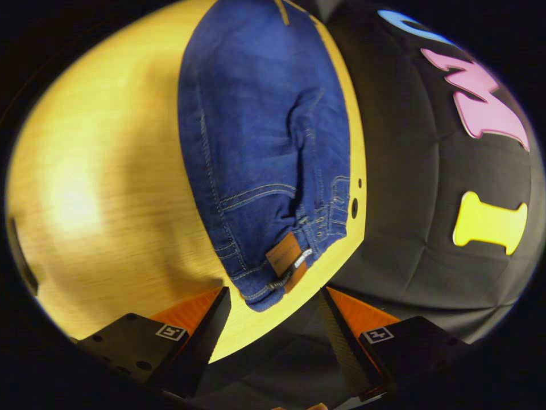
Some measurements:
(1) Work out how far the spot at pixel (190, 303) is from the camera's viewpoint. In m, please.
Solution: 0.098
(2) From the camera, how far is the spot at pixel (301, 127), in m?
Solution: 0.202
(3) Camera distance of the spot at pixel (430, 233), in m?
Solution: 0.351
(4) Is the camera closer to the spot at pixel (206, 287) than to the spot at pixel (404, 122)? (yes/no)
Solution: yes
(5) What's the range from the camera to the spot at pixel (408, 290), in m?
Solution: 0.418
(6) Give an estimate of the distance between the spot at pixel (190, 303) and the spot at pixel (303, 202). In m, please.
Solution: 0.163
